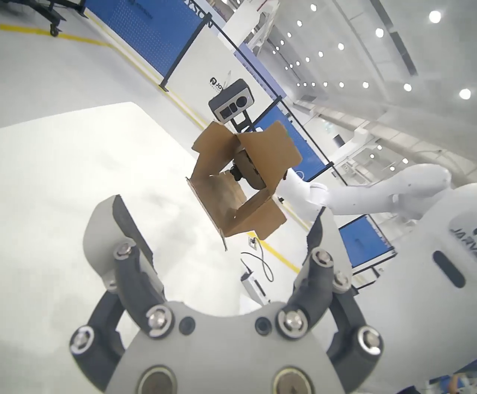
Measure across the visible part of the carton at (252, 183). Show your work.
True span ≈ 12.2 cm
Endpoints: (218, 123), (277, 227)
Span in the image = sqrt((277 - 218)^2 + (227 - 123)^2) = 120 px
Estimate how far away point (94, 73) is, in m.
1.65
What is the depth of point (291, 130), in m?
2.86
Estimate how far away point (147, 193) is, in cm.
43.6
